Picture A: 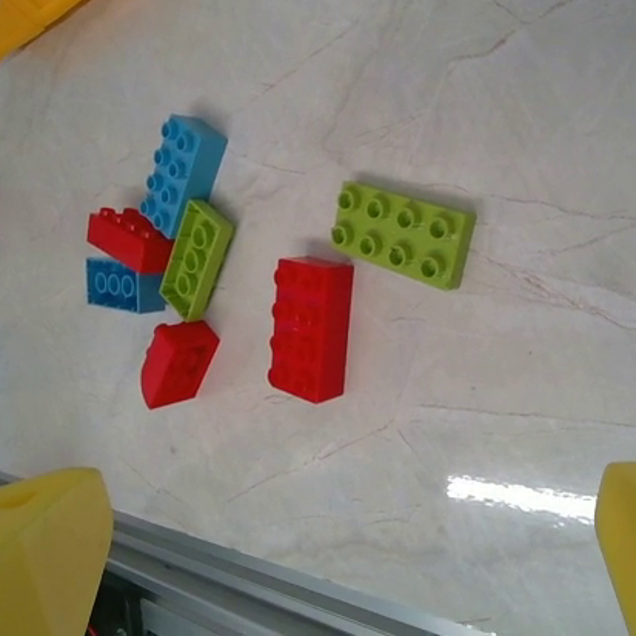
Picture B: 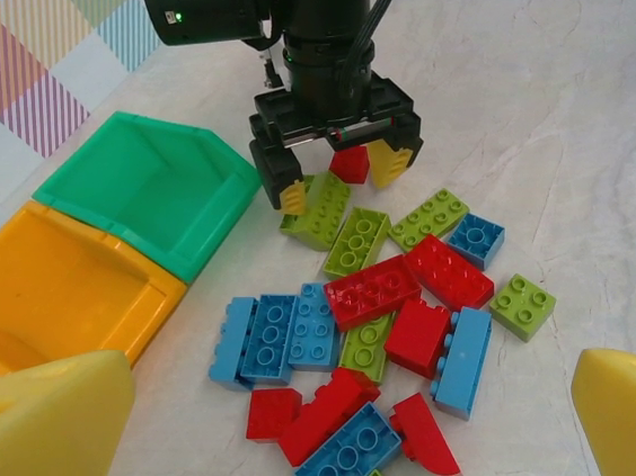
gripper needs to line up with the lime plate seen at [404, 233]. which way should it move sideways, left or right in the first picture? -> right
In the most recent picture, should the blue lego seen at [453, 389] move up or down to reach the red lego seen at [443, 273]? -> up
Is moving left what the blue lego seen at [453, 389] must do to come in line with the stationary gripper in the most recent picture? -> Yes.
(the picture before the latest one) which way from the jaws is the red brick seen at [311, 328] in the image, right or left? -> left
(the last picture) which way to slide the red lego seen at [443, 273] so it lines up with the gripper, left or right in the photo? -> left
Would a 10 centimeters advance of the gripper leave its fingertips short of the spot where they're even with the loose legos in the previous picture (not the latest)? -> Yes.
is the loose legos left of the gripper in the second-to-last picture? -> Yes.
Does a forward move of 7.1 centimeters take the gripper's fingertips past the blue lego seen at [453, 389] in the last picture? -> No.
